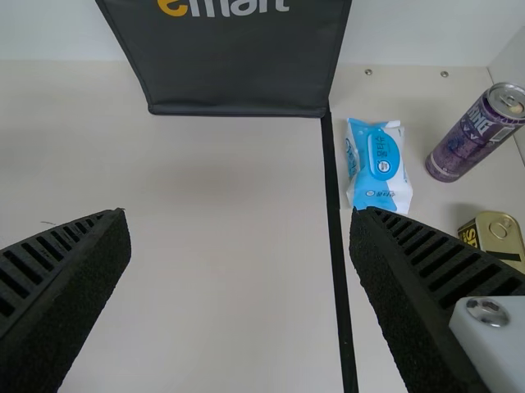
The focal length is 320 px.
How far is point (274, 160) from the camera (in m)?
0.51
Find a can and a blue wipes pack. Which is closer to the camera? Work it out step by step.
Can: pixel (496, 115), depth ~ 36.3 cm
Blue wipes pack: pixel (380, 183), depth ~ 43.6 cm
Comparison: 36.3 < 43.6
Answer: can
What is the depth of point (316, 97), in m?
0.51
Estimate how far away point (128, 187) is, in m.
0.48
